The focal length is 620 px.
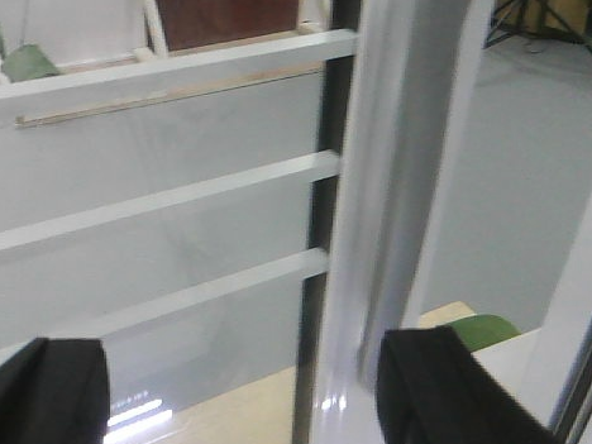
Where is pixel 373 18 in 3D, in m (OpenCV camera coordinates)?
(0.037, -0.098, 0.305)

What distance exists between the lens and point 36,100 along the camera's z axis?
0.868 ft

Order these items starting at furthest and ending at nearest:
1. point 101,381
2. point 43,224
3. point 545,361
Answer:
1. point 545,361
2. point 43,224
3. point 101,381

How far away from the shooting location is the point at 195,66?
0.987 feet

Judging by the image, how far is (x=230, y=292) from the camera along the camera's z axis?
37.2cm

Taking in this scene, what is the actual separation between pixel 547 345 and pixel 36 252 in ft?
2.011

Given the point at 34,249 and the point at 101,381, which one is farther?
the point at 34,249

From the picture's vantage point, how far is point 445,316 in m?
1.282

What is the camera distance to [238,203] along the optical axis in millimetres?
337

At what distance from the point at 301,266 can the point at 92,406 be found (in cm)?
28.1

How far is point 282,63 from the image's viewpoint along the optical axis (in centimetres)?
32.0

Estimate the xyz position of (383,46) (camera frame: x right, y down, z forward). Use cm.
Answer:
(4.2, -8.6, 30.8)

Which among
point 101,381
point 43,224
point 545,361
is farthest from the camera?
point 545,361

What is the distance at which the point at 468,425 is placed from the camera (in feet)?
0.300

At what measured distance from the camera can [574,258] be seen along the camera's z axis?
2.212 feet

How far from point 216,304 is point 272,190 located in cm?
9.1

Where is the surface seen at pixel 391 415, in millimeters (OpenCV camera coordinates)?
(17, 34, 113)

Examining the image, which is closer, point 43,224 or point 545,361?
point 43,224

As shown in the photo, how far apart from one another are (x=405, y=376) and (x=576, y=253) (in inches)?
24.71

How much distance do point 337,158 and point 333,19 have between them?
0.073 m

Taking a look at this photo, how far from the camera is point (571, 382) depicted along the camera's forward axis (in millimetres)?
727

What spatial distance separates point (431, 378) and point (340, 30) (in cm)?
25.1

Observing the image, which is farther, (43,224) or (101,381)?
(43,224)
